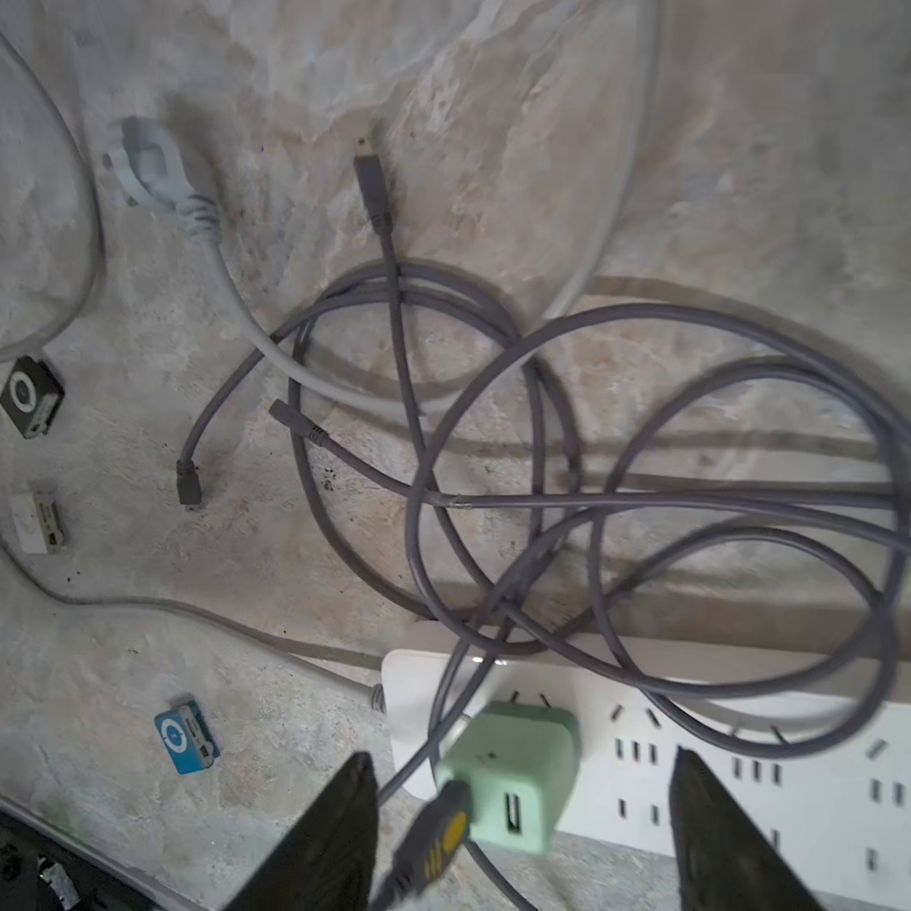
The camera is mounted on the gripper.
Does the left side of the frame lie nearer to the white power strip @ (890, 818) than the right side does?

no

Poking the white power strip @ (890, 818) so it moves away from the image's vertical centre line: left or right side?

left

